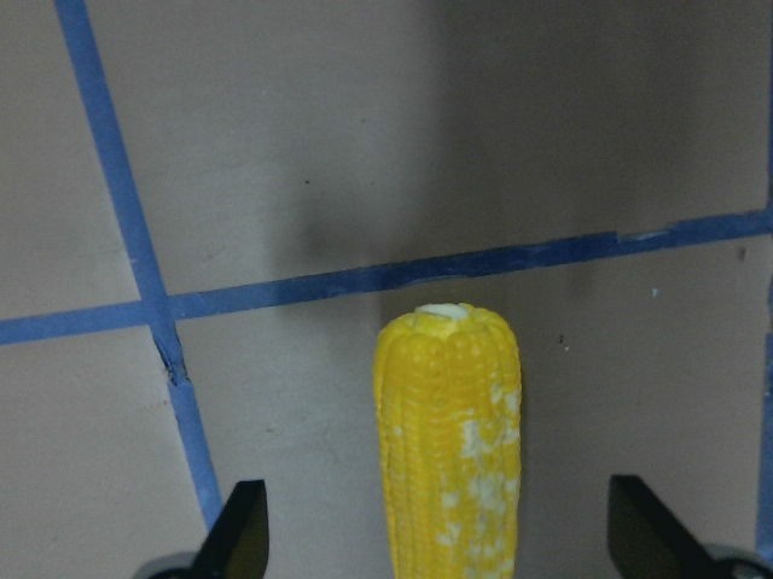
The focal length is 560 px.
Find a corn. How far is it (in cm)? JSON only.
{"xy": [447, 367], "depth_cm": 15.5}
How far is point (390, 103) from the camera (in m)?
0.174
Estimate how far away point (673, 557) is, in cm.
11.1
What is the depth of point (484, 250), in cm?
18.9
